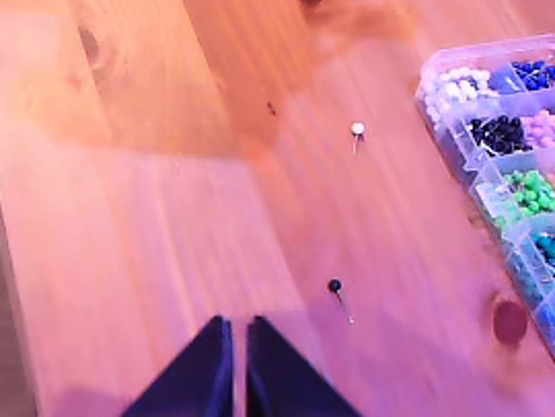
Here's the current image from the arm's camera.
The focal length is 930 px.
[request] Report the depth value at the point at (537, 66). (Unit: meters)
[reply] 0.367 meters
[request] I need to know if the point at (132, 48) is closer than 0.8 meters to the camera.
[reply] yes
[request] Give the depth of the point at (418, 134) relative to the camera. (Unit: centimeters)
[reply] 34.6 centimeters
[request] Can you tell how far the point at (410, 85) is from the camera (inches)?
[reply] 14.2 inches
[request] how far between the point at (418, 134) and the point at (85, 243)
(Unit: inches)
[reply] 5.1 inches
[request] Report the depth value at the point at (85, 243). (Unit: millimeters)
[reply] 294 millimeters
